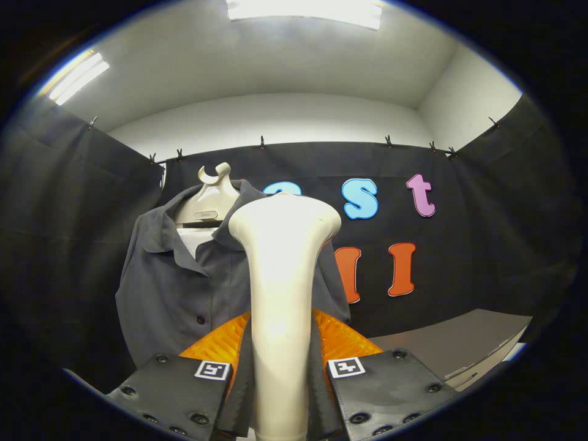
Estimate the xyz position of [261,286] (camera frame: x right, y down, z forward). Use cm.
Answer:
(-1.9, 4.5, 11.3)

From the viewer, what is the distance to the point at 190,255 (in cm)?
30.1

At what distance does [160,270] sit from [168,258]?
32 millimetres

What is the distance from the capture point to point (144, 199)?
0.957 m

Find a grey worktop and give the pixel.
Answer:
[454,343]

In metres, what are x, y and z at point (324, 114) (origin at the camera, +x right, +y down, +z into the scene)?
(0.331, -1.270, 1.804)

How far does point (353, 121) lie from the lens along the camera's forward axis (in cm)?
178.5

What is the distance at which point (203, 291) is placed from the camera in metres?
0.279

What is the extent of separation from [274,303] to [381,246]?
98.4cm

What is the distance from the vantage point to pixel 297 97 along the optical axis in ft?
6.204

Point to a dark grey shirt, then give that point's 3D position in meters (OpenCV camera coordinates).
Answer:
[172,294], at (-0.207, 0.144, 0.276)

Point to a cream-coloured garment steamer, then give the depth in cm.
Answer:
(282, 288), 11.0 cm

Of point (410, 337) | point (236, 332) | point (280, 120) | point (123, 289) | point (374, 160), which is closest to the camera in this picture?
point (236, 332)

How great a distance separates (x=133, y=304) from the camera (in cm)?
25.8

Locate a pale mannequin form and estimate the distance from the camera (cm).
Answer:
[207, 198], 37.4 cm

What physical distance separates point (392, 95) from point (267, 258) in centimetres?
280.5

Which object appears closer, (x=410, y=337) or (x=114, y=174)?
(x=410, y=337)

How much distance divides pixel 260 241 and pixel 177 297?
0.868 ft

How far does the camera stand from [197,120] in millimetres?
1772

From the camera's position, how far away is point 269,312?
4.01 inches

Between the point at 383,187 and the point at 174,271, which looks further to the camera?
the point at 383,187
